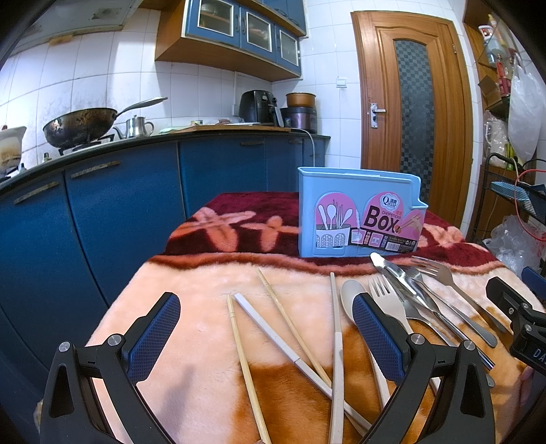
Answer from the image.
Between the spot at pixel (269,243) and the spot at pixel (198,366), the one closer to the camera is the spot at pixel (198,366).
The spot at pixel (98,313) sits 47.0 centimeters from the camera.
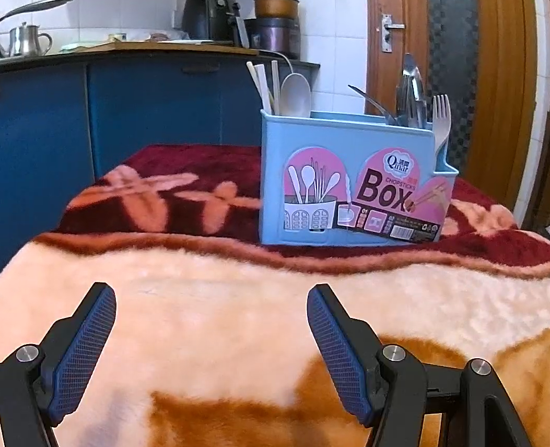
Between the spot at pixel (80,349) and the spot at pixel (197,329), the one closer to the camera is the spot at pixel (80,349).
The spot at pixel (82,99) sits 55.4 centimeters from the camera.
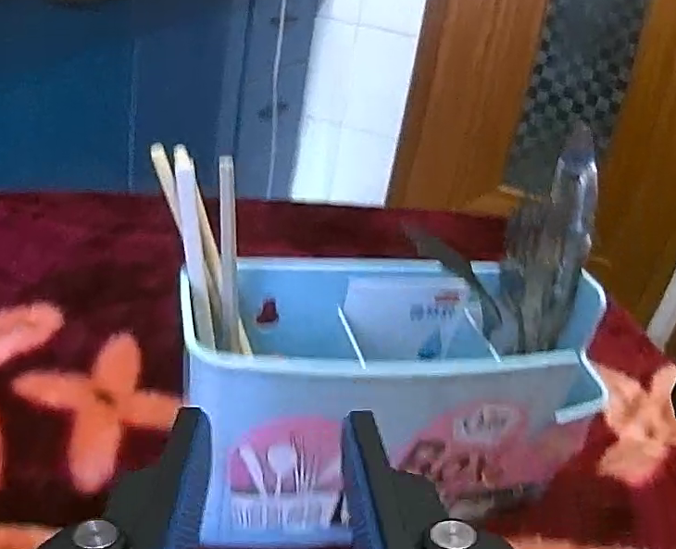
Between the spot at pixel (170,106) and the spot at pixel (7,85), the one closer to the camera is the spot at pixel (7,85).
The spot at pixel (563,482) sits 28.9 centimeters from the camera.
